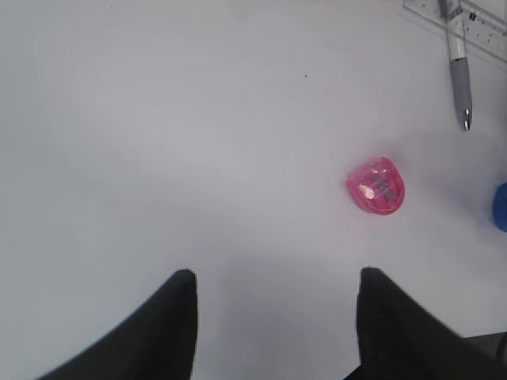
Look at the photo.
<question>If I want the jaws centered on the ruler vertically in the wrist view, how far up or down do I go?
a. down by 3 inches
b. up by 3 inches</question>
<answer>b</answer>
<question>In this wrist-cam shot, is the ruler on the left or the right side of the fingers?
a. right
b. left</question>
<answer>a</answer>
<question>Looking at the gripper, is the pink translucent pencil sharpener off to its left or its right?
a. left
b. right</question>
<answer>b</answer>
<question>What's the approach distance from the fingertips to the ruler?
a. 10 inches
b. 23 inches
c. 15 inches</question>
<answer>a</answer>
